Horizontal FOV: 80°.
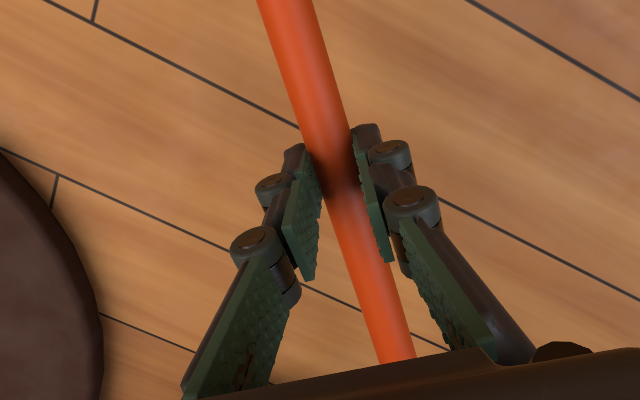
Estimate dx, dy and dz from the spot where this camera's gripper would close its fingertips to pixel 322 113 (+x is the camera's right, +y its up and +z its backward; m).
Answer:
(-0.007, 0.025, 0.010)

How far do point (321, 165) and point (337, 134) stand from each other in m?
0.016

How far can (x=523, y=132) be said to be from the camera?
24.2cm

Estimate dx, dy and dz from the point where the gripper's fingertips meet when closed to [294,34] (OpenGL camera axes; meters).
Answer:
(-0.018, 0.054, 0.020)

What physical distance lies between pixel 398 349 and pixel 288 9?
6.77 inches

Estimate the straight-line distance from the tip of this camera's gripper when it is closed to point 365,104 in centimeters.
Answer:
8.9

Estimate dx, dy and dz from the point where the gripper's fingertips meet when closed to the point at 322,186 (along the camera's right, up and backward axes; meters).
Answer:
(-0.006, -0.005, -0.006)

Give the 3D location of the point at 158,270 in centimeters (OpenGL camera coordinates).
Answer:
(-12.8, -5.6, -30.1)

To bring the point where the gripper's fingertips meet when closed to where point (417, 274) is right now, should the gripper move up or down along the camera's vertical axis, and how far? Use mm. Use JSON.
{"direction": "down", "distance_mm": 30}

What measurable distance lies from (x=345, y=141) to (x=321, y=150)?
0.011 meters

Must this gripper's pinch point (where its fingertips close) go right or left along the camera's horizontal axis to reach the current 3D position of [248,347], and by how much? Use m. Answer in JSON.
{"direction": "left", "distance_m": 0.026}

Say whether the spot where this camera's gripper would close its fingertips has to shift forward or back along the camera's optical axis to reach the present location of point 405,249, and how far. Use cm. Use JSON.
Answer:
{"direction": "back", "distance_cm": 5.9}

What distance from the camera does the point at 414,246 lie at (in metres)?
0.093

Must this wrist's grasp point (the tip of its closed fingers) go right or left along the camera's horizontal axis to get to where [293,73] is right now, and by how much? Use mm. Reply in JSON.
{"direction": "left", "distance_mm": 18}

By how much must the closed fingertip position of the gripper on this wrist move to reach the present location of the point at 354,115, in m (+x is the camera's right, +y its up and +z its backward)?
(0.015, 0.043, -0.074)

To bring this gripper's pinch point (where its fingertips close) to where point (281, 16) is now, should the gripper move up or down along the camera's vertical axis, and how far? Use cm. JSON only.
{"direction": "up", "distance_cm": 6.0}

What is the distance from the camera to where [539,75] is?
228mm

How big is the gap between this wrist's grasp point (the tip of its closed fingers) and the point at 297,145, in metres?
0.025

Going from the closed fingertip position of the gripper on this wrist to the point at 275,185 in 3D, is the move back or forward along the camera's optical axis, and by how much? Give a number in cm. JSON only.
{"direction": "back", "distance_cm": 2.1}

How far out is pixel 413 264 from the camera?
0.344ft
